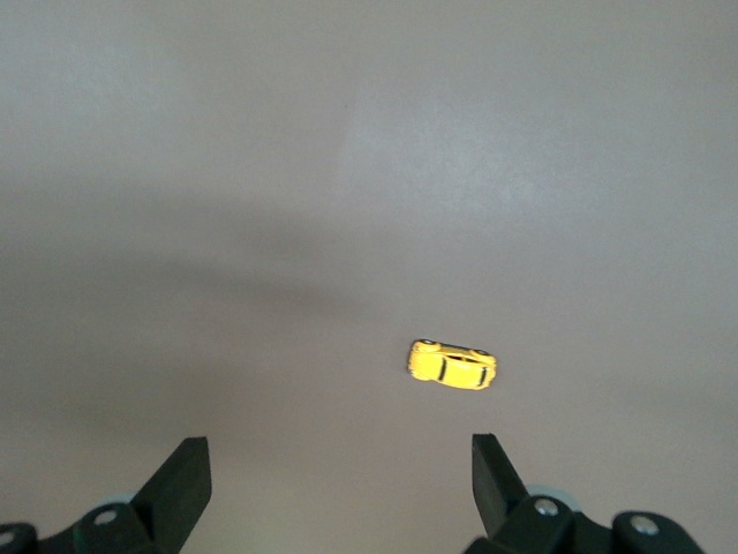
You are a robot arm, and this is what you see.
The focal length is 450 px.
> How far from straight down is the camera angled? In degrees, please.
11
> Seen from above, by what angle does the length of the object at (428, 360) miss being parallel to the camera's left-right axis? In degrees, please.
5
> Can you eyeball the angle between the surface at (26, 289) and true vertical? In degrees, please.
90
